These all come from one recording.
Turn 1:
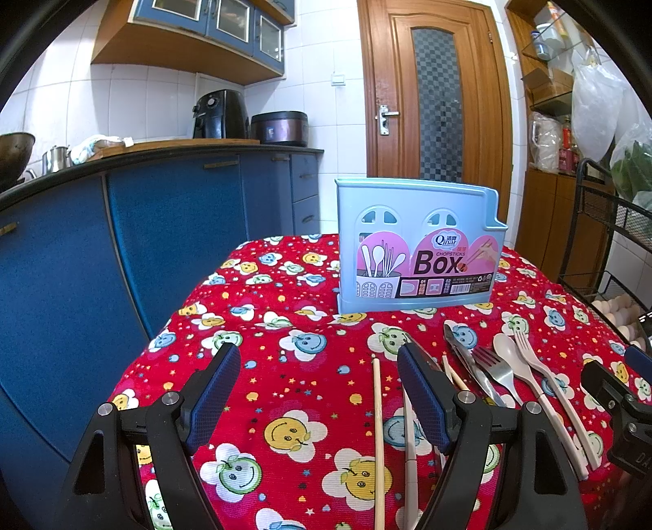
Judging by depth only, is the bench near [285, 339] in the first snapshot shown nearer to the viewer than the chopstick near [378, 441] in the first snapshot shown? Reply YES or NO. NO
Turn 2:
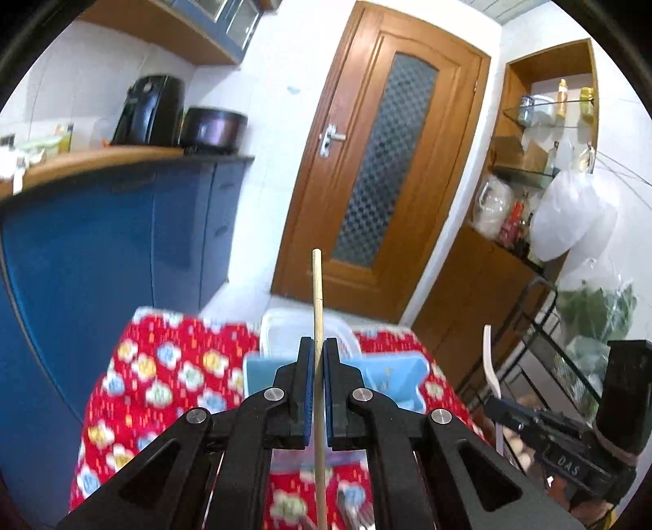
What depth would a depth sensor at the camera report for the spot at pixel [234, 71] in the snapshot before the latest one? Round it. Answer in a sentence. It's about 0.99 m away.
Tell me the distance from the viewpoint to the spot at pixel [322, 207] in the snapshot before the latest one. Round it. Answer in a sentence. It's about 1.52 m away.
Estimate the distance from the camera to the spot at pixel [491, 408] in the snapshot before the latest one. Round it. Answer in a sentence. The camera is 0.06 m from the spot at pixel [491, 408] in the snapshot before the latest one.
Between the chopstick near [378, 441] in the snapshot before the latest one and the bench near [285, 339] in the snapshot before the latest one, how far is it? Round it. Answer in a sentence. The distance is about 0.12 m.
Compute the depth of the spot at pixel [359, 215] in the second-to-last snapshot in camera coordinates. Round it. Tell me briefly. Approximately 0.22 m.
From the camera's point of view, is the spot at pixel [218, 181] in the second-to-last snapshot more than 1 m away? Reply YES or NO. NO
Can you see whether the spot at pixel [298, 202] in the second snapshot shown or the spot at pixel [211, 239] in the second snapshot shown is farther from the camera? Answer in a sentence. The spot at pixel [298, 202] in the second snapshot shown is farther.
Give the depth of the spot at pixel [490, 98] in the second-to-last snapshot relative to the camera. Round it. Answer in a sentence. The spot at pixel [490, 98] in the second-to-last snapshot sits about 0.89 m away.
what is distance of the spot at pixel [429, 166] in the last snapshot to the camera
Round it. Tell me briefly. 1.19 m, roughly.
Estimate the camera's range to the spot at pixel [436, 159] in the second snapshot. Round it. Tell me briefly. Roughly 1.16 m.
